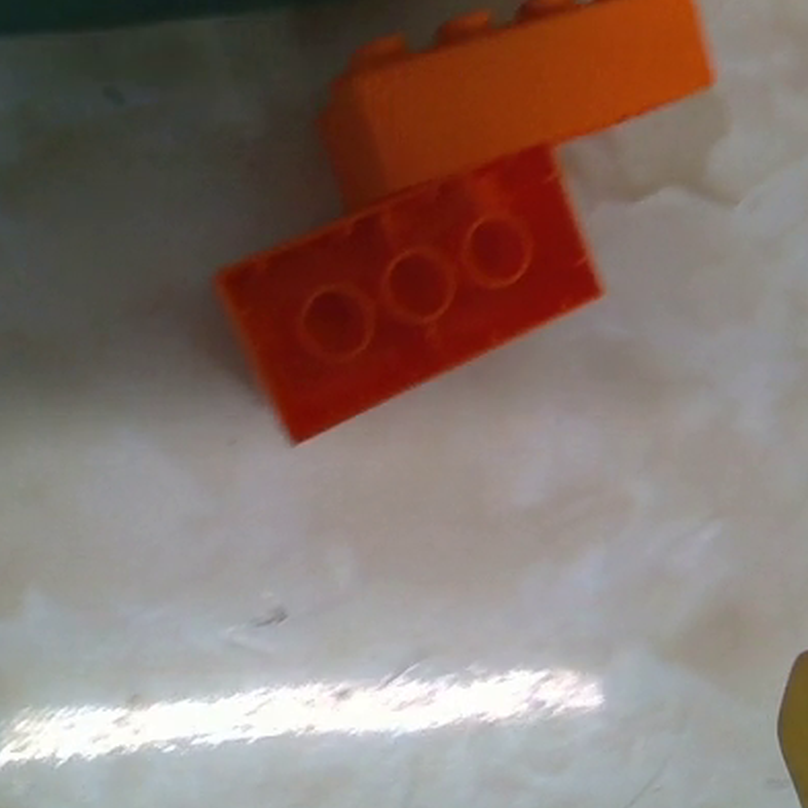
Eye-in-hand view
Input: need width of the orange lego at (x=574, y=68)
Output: 0.8 in
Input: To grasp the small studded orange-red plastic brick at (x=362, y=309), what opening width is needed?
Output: 1.2 in
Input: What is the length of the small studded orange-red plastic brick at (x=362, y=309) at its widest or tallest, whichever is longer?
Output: 2.5 in
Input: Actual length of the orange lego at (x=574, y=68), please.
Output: 2.7 in
